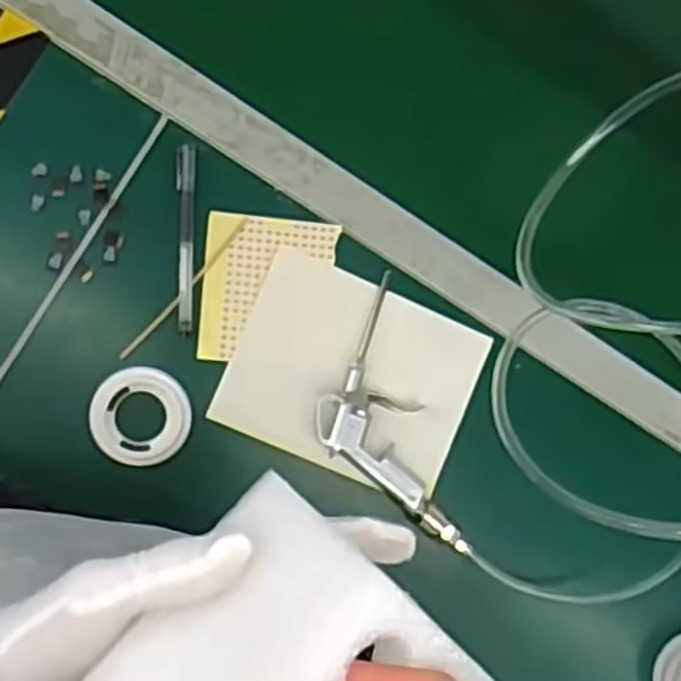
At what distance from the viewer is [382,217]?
2.235ft

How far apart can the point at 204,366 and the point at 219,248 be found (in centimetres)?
9.2

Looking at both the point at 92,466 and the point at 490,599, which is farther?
the point at 490,599

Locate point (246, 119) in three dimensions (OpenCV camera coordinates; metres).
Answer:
(-0.073, -0.172, 0.665)

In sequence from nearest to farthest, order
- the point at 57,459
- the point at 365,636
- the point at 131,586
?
the point at 365,636 < the point at 131,586 < the point at 57,459

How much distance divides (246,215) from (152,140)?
0.299 ft

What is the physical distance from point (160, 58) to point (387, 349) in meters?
0.285

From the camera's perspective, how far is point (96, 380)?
0.635m

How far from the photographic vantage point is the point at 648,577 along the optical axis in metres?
0.689

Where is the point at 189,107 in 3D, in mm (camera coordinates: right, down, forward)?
(-116, -179, 656)

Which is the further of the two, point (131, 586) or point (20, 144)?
point (20, 144)

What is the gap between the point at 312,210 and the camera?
2.213 feet

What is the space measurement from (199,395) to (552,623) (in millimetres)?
351

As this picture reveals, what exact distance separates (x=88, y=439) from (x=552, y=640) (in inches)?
16.36

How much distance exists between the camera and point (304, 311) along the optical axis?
66.7 cm

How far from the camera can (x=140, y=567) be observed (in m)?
0.278

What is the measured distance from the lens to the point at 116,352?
639mm

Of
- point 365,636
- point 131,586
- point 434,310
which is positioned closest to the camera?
point 365,636

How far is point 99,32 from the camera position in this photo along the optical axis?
64.2 centimetres

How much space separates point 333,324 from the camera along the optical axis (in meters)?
0.669

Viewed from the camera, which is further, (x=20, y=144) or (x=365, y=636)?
(x=20, y=144)

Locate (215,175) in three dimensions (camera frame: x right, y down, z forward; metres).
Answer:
(-0.096, -0.127, 0.657)

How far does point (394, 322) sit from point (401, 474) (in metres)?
0.120
